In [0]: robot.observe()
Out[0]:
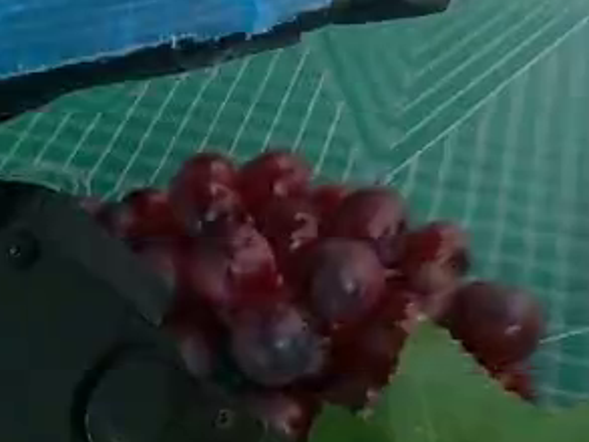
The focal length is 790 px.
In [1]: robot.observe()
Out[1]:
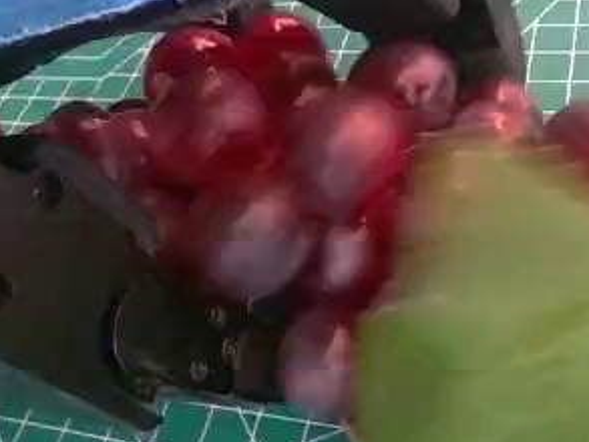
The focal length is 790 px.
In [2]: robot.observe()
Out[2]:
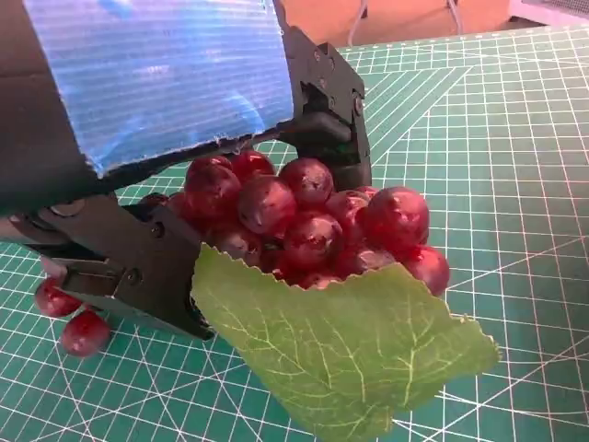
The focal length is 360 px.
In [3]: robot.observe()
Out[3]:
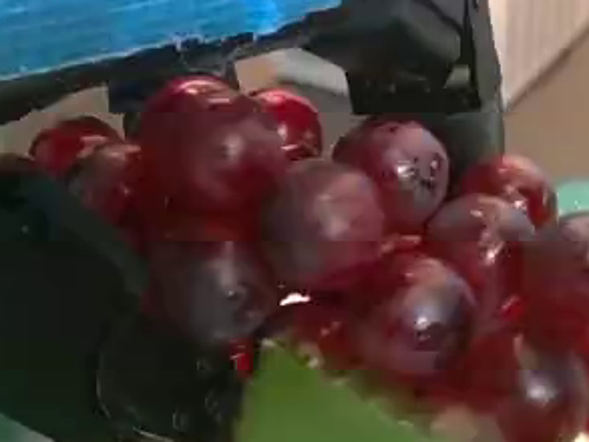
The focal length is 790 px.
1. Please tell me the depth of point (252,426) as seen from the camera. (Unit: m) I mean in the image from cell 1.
About 0.145 m
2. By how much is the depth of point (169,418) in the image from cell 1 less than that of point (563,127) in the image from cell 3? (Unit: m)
1.784 m
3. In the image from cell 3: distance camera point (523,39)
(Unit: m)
About 1.964 m
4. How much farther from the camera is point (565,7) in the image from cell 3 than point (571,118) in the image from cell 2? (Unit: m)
1.962 m
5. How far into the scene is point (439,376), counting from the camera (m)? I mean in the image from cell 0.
About 0.125 m
